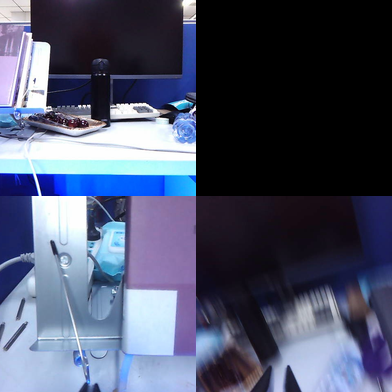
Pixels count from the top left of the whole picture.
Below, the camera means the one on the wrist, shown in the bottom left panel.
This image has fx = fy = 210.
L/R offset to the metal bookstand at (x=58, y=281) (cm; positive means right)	-2.9
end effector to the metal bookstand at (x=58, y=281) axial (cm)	7.6
